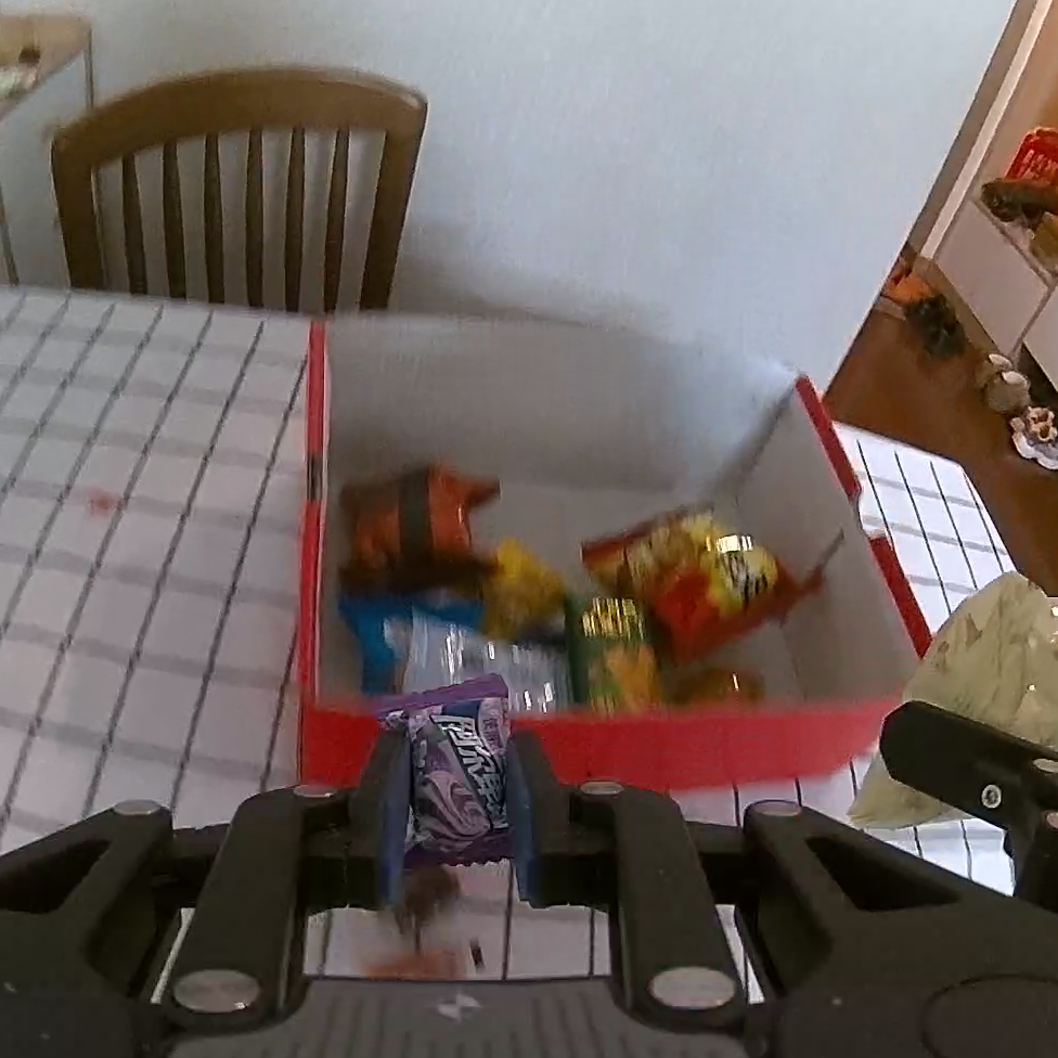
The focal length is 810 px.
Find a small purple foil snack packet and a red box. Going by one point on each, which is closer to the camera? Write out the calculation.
Small purple foil snack packet: pixel (454, 727), depth ≈ 14.4 cm
Red box: pixel (600, 429), depth ≈ 45.8 cm
Comparison: 14.4 < 45.8
Answer: small purple foil snack packet
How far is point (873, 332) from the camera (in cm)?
227.3
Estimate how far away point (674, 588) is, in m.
0.40
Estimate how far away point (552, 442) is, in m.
0.46
